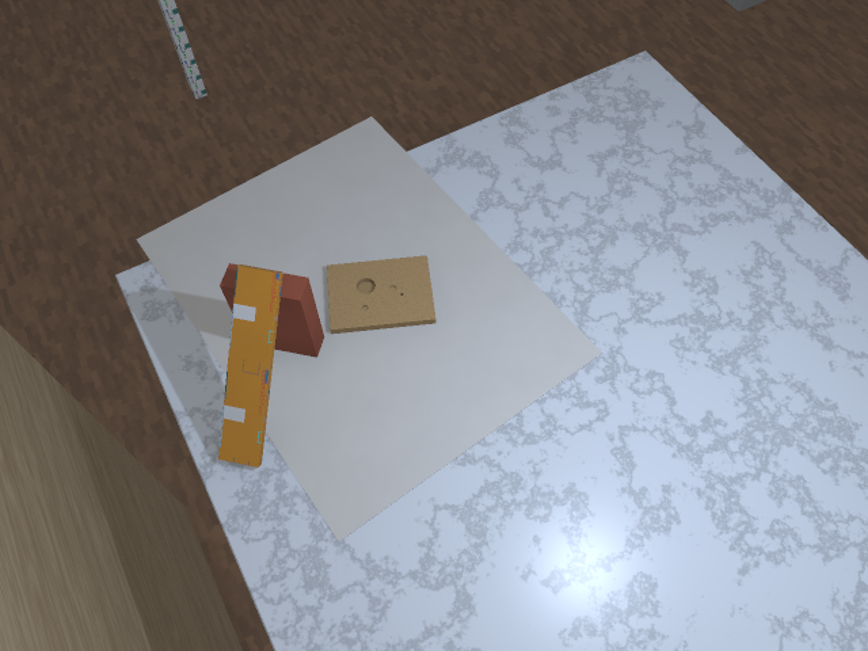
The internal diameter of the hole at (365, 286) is 28 millimetres.
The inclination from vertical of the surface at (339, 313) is 90°.
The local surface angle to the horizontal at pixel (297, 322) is 90°.
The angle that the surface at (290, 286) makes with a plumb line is 90°.
